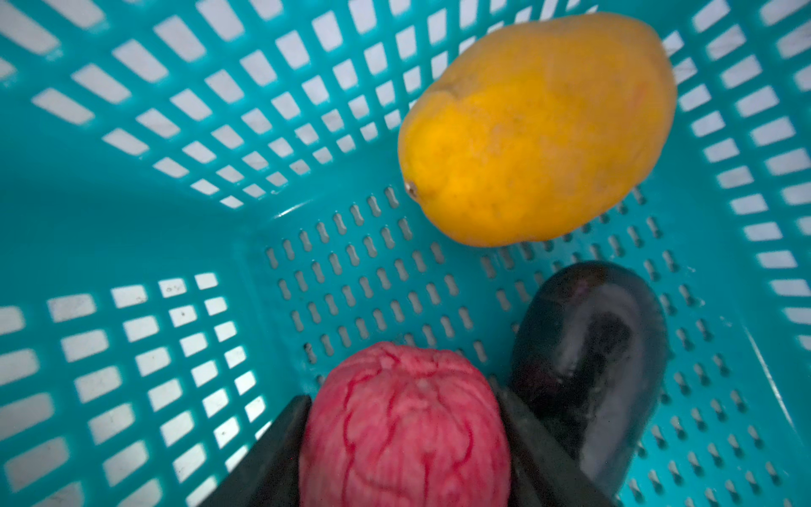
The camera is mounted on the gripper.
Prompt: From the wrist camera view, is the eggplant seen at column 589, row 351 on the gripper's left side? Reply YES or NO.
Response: NO

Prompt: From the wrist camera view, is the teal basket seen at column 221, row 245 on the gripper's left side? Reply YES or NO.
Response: YES

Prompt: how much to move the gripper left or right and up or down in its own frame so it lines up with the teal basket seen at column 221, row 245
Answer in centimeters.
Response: left: 8 cm and up: 3 cm

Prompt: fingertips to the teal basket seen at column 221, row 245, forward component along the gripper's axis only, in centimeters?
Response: approximately 5 cm

